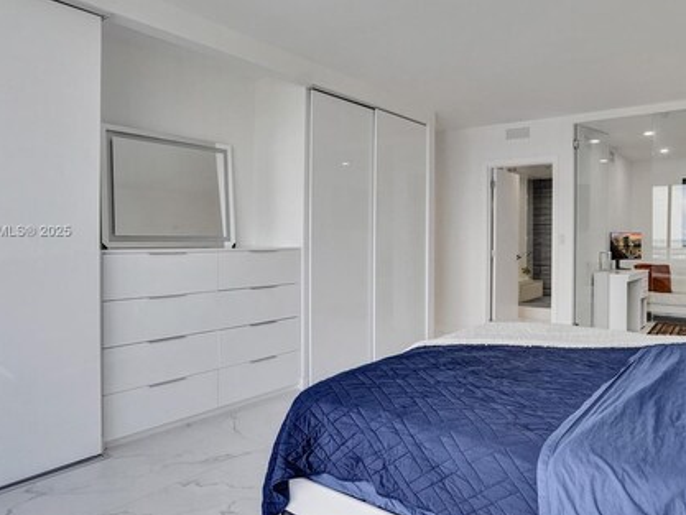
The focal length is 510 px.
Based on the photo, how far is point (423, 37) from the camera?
3.36 metres

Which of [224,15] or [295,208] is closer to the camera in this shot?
[224,15]

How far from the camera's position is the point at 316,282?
13.6 feet

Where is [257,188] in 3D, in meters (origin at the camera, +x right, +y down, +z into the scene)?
(-0.72, -0.60, 4.40)

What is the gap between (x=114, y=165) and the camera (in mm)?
3546

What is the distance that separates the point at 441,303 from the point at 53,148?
4.85m

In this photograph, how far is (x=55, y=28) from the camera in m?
2.70

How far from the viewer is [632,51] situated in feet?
11.3

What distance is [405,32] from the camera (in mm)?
3289

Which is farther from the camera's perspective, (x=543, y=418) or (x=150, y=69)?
(x=150, y=69)

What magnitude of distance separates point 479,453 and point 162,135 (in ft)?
10.5

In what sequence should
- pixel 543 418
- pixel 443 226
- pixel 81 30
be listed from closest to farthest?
pixel 543 418
pixel 81 30
pixel 443 226

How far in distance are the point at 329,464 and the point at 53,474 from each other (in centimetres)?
171

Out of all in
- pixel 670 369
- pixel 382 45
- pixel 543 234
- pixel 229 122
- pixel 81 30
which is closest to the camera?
pixel 670 369

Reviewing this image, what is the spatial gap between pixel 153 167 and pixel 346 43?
1635 millimetres

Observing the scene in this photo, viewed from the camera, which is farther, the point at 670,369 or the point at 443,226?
the point at 443,226

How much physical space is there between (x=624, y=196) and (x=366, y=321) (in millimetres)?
3171

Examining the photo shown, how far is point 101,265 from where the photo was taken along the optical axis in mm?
2976

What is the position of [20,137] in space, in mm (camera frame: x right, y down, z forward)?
(-1574, -598, 2619)

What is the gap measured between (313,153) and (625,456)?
321cm

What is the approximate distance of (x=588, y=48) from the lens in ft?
11.2

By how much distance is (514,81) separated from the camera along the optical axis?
4225 mm

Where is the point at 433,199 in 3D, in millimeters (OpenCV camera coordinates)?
(995, -631, 5416)
